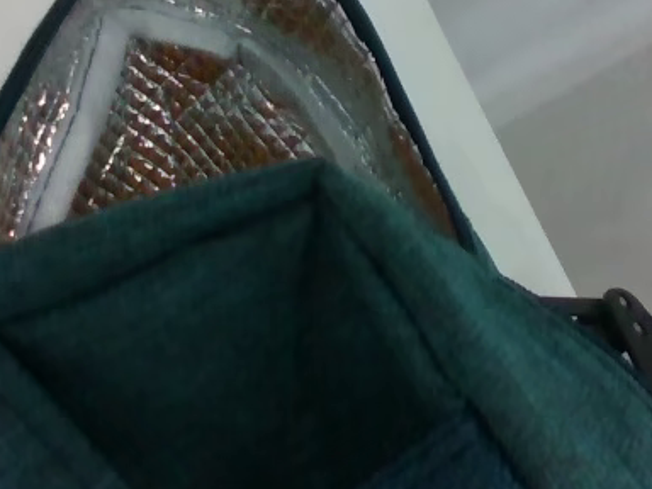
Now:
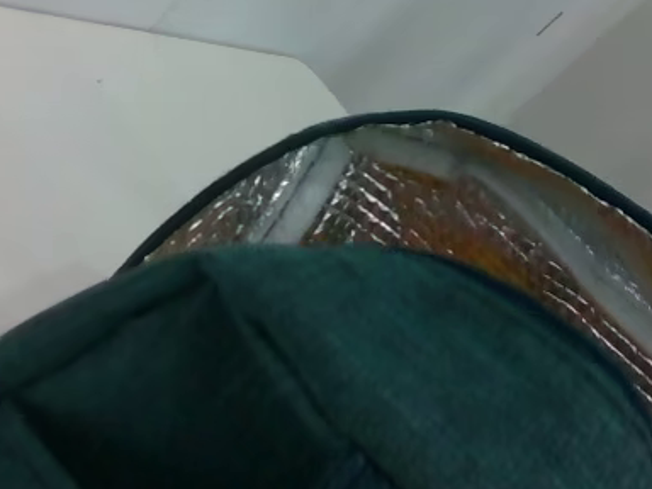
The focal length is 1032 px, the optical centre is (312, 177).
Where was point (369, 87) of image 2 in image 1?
[467, 5]
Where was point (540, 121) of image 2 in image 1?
[633, 78]
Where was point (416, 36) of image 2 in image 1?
out of view
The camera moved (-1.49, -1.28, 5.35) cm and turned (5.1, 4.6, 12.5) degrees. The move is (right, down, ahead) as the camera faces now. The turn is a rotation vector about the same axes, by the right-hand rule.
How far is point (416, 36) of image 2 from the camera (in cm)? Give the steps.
Same point in image 1: out of view, so can't triangulate
Depth by eye ≈ 95.6 cm
